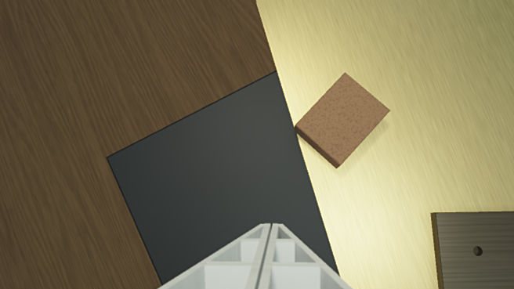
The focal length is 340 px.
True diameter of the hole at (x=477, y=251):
7 millimeters
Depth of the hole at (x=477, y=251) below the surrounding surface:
5 millimeters
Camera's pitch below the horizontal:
78 degrees
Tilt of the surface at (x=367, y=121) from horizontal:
0 degrees
